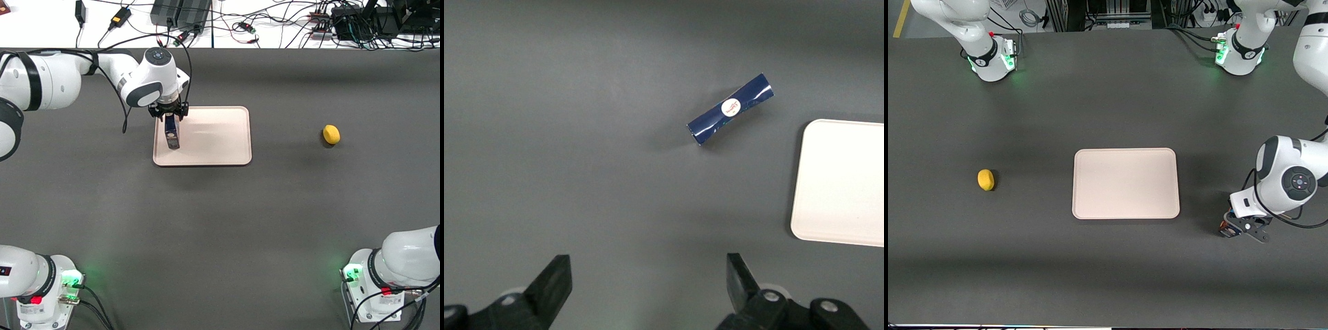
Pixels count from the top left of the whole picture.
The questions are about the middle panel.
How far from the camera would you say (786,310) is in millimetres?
98

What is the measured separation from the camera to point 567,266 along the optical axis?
146 millimetres

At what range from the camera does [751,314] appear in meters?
0.090

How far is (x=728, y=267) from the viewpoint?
14.0cm

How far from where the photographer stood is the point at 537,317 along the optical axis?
0.311 feet

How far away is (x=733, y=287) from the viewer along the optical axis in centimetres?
13.0

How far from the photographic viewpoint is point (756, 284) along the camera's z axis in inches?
4.48

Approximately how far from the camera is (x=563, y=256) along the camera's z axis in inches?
5.71
